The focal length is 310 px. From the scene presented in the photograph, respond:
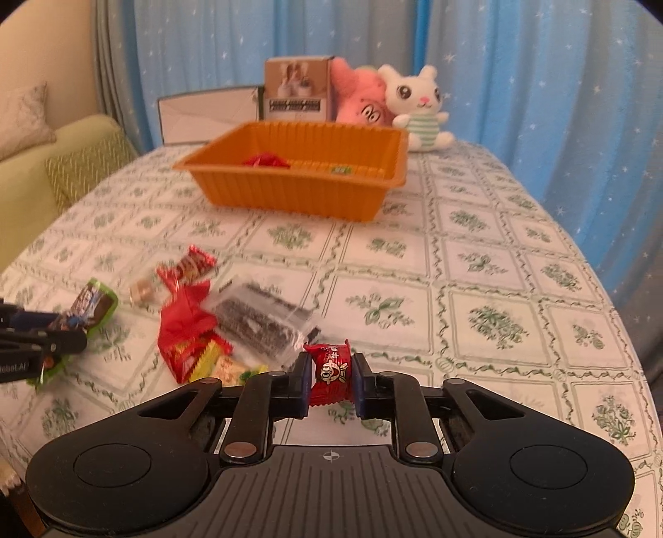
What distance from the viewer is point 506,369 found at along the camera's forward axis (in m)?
0.195

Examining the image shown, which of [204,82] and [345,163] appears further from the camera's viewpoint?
[204,82]

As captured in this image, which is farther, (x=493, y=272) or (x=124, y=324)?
(x=493, y=272)

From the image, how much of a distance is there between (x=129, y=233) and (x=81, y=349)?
0.209 m

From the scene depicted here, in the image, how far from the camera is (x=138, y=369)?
19.3 centimetres

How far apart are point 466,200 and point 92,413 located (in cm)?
48.0

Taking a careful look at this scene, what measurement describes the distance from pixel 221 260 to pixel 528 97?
2.712ft

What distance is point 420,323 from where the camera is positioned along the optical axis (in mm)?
233

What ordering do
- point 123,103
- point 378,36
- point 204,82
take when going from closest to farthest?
point 378,36 < point 204,82 < point 123,103

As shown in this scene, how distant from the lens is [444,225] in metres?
0.348

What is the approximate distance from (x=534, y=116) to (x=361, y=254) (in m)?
0.720

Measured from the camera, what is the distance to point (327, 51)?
71.3 centimetres

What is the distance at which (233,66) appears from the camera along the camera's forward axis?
819 millimetres

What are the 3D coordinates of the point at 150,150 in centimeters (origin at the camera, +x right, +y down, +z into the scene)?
(-89.8, -68.0, 124.9)

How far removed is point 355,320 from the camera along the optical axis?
235 mm

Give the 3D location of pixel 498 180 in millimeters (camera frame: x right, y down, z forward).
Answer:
(295, -187, 465)

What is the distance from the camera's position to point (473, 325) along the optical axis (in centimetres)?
22.9
